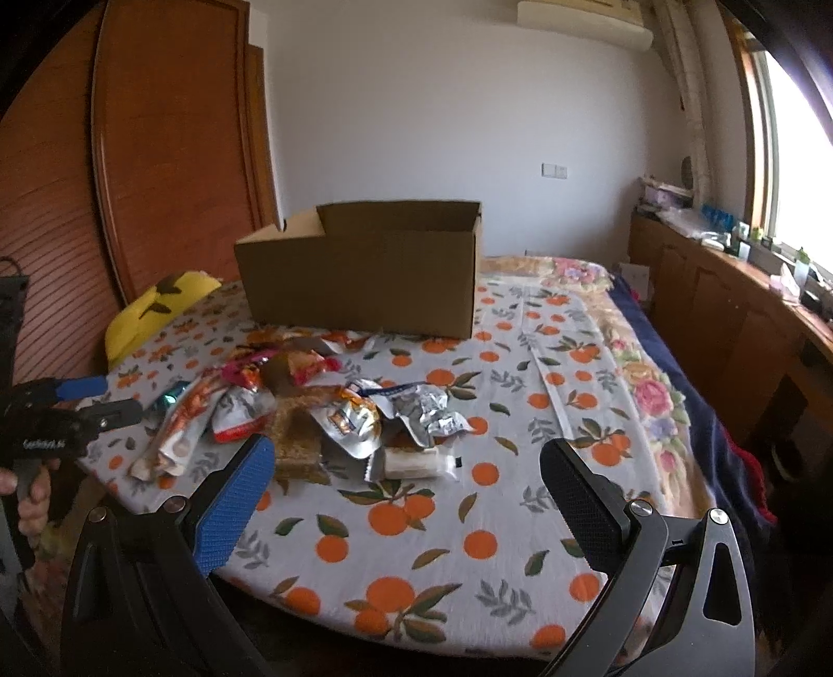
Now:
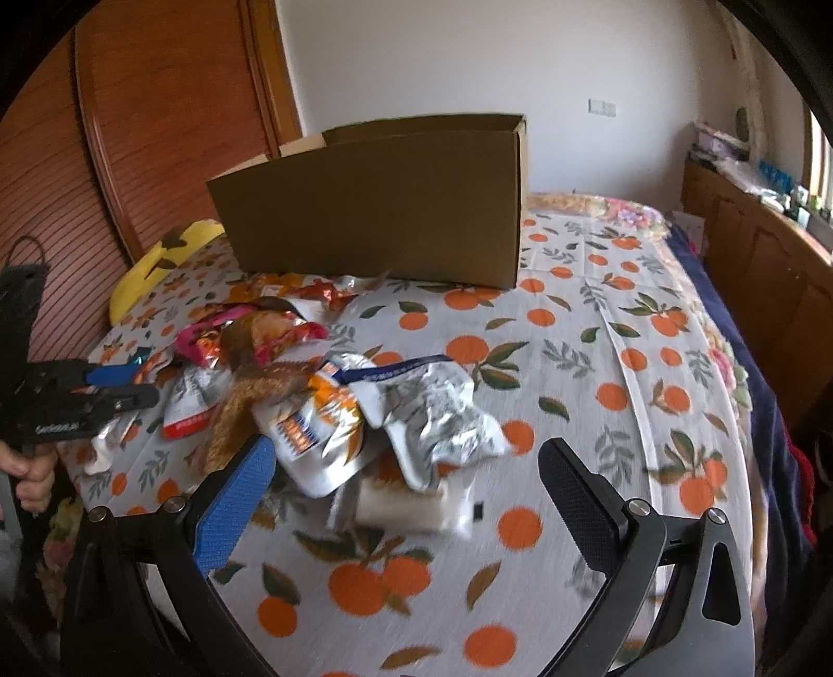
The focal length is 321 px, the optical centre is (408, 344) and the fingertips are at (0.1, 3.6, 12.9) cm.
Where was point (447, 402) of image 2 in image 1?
[433, 403]
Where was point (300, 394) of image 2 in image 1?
[339, 401]
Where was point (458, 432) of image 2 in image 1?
[441, 418]
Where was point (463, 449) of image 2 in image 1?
[445, 427]
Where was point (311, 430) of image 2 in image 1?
[350, 421]
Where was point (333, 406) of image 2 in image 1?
[363, 407]
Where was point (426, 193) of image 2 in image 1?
[410, 274]
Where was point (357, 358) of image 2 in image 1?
[369, 382]
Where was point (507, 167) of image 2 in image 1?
[465, 259]
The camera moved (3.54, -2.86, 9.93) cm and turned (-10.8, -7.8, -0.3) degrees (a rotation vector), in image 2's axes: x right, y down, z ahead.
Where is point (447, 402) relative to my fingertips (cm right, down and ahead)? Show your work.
Match in image 1: (433, 403)
Lens distortion: small
With the camera's turn undone = (433, 403) rotated by (10.8, 7.8, 0.3) degrees = (477, 343)
Shift in y = 343 − 402 = -59 px
Pixels from centre = 343 − 344 = -1 px
Depth = (focal length × move down − pixels from centre × move ahead) / shift = (321 × (-2.86) − (-1) × 9.93) / (-59) = (-918.06 − (-9.93)) / (-59) = -908.13 / (-59) = 15.4 cm
Right of the camera = (x − centre x) × depth / focal length = (447 − 408) × 15.4 / 321 = 1.9 cm
Down from the camera = (y − centre y) × depth / focal length = (402 − 344) × 15.4 / 321 = 2.8 cm
Offset = (right, down, depth) − fingertips = (1.9, 2.8, 15.4) − (0.1, 3.6, 12.9) = (1.8, -0.8, 2.5) cm
Between the fingers? no
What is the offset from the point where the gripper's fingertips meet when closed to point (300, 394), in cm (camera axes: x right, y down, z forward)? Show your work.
Match in image 1: (339, 401)
Lens distortion: small
With the camera's turn undone = (339, 401) rotated by (10.8, 7.8, 0.3) degrees = (384, 339)
Shift in x = 384 − 300 = 84 px
Pixels from centre = 384 − 408 = -24 px
Depth = (focal length × move right − pixels from centre × move ahead) / shift = (321 × 3.54 − (-24) × 9.93) / 84 = (1136.34 − (-238.32)) / 84 = 1374.66 / 84 = 16.4 cm
Right of the camera ≈ -5.8 cm
Down from the camera ≈ 2.7 cm
Offset = (right, down, depth) − fingertips = (-5.8, 2.7, 16.4) − (0.1, 3.6, 12.9) = (-5.9, -0.9, 3.5) cm
Between the fingers? no
